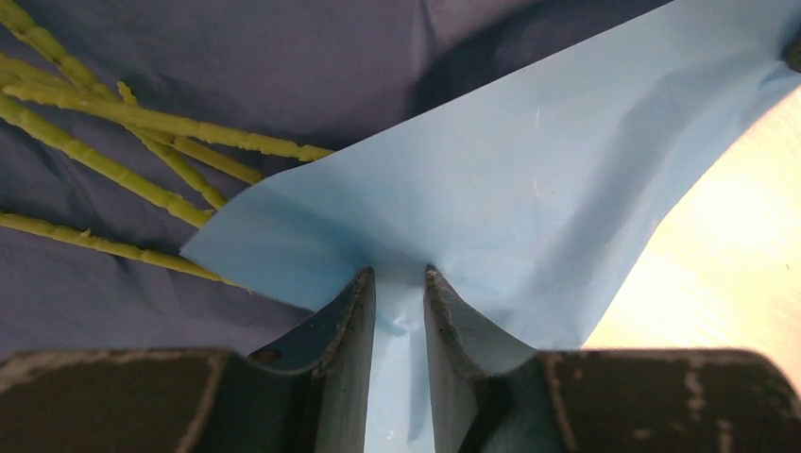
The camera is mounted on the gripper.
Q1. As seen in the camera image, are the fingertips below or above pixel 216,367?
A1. Above.

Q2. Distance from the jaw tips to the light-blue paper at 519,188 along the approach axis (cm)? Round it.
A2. About 2 cm.

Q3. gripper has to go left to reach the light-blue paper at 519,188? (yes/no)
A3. no

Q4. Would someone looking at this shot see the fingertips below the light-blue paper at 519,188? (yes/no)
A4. Yes.

